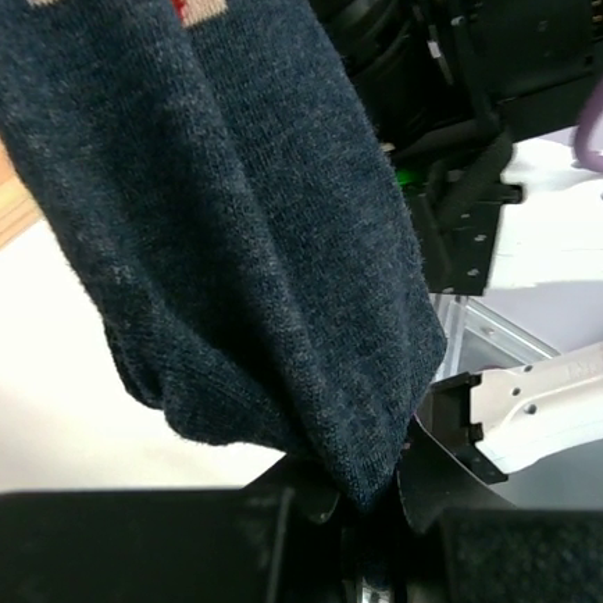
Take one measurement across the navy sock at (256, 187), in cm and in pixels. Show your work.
Actual size ≈ 4.7 cm
Opposite edges: (83, 281), (368, 128)
Size in the image = √((368 − 83)² + (281 − 128)²) = 323 px
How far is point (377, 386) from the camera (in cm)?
8.6
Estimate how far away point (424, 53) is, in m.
0.205
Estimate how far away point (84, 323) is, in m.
0.452
